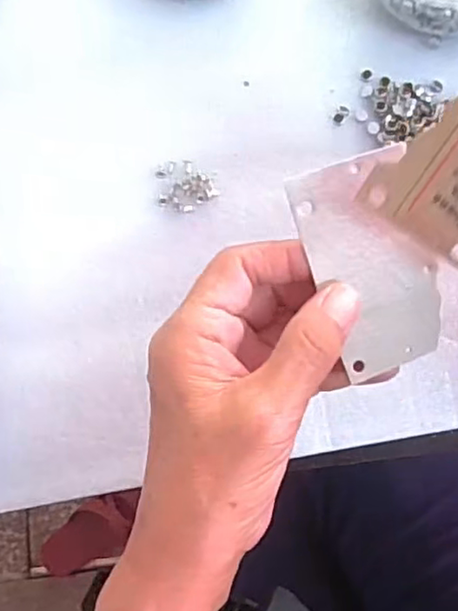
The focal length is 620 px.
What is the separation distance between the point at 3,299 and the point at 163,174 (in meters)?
0.106

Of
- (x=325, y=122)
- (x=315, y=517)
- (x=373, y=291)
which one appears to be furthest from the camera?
(x=315, y=517)

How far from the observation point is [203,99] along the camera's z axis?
36.8 cm

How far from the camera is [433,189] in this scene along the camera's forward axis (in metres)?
0.215

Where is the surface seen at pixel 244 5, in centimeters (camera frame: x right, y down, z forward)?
(1.2, -16.8, 37.8)

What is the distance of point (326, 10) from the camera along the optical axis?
0.367 m

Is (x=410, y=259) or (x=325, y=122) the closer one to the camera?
(x=410, y=259)

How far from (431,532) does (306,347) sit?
0.277 m

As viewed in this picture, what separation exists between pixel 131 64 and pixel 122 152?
55mm

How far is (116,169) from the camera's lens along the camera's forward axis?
356 mm

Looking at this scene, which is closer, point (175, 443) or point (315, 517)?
point (175, 443)

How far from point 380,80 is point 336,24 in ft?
0.140

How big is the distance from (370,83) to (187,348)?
0.205 metres

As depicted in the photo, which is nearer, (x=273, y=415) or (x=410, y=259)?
(x=273, y=415)

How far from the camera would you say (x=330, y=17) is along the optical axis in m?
0.366

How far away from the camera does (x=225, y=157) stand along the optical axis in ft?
1.171

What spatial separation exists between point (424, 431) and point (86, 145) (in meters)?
0.233

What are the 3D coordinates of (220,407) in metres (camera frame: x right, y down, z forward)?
(-0.002, 0.037, 0.222)

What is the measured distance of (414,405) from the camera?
29.7 centimetres

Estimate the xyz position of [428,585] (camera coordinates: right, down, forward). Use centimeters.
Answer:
(14.4, 20.2, 41.4)

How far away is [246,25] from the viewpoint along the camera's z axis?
376 millimetres

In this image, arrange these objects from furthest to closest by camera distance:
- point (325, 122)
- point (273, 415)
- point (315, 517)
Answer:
1. point (315, 517)
2. point (325, 122)
3. point (273, 415)

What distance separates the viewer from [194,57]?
1.233 feet
